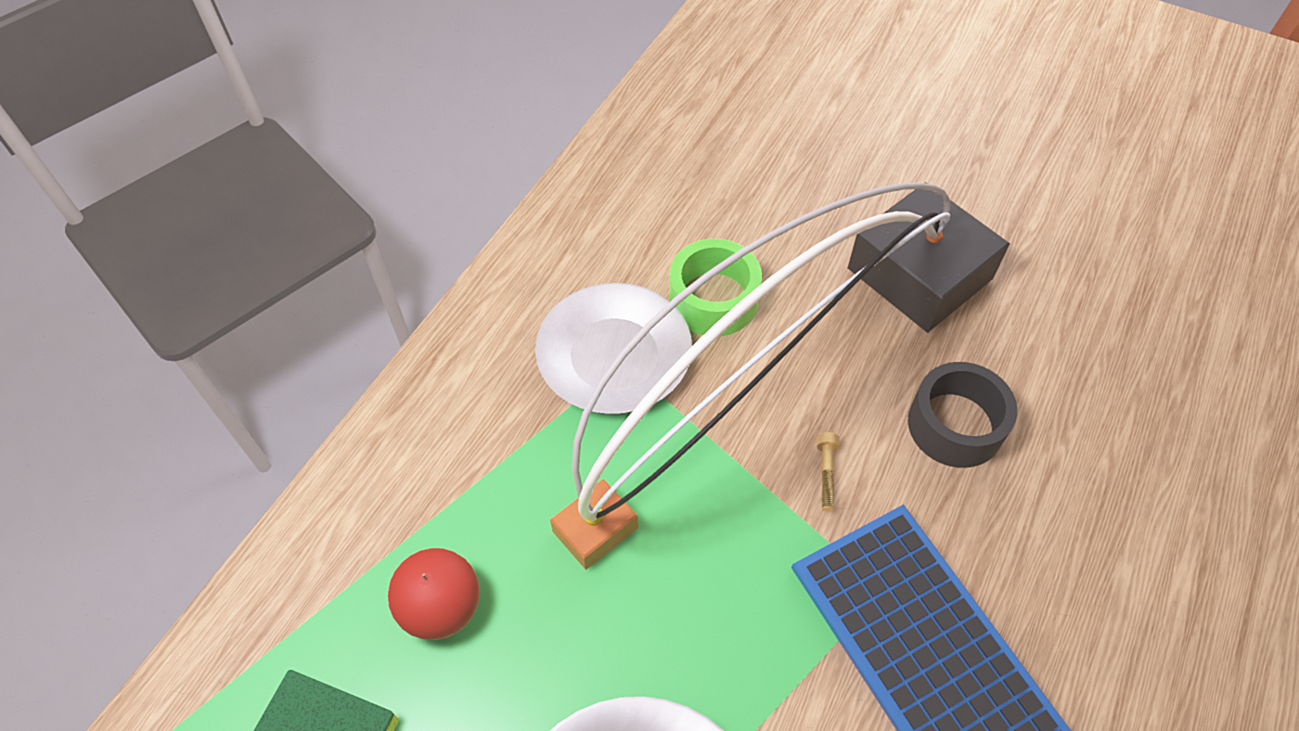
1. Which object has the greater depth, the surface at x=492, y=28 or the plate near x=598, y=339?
the surface at x=492, y=28
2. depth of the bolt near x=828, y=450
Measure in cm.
98.3 centimetres
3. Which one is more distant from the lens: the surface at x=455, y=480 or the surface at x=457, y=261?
the surface at x=457, y=261
